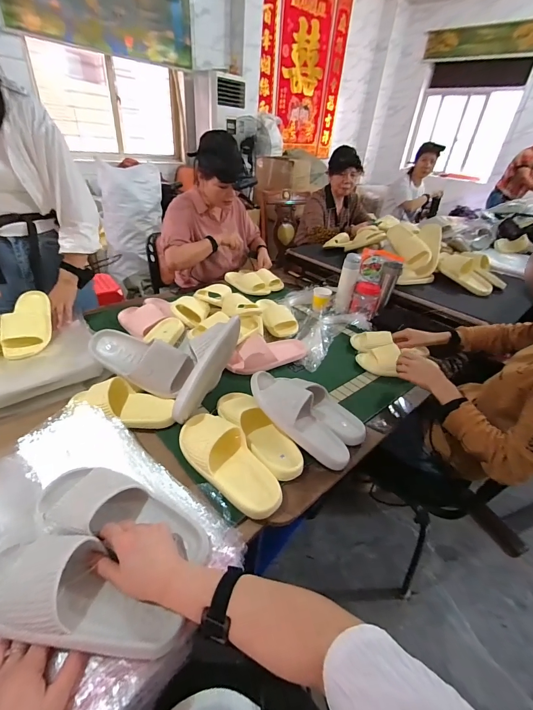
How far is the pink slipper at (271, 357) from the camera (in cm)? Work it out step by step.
Opposite edges: (226, 366), (305, 346)
True size across the line of sight ≈ 24.6 cm
Size in pixels = sqrt((305 - 226)^2 + (366 - 346)^2) = 81 px
Focal length ≈ 320 px
Depth = focal length * true size / size in pixels = 320 * 24.6 / 81 = 97.2 cm
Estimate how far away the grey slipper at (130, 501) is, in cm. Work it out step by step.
Opposite edges: (39, 501), (208, 538)
True size across the line of sight ≈ 27.1 cm
Size in pixels = sqrt((208 - 39)^2 + (538 - 501)^2) = 173 px
Depth = focal length * true size / size in pixels = 320 * 27.1 / 173 = 50.1 cm
